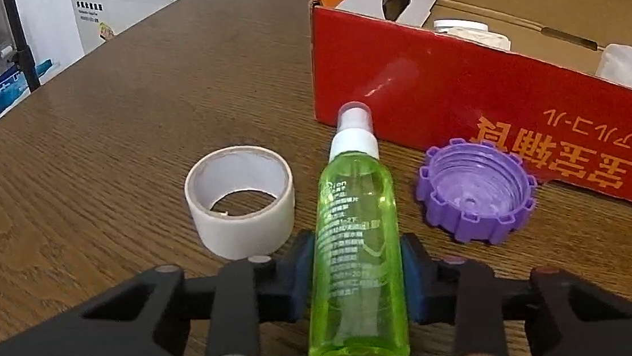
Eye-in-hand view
> Planning a pinch grasp on the purple lid: how wide is it?
(A) 2 inches
(B) 1 inch
(A)
> I'm trying to tell which is farther from the camera, the white tape roll or the green spray bottle.
(A) the green spray bottle
(B) the white tape roll
(B)
> whats closer to the camera the purple lid or the wooden table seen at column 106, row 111
(A) the purple lid
(B) the wooden table
(A)
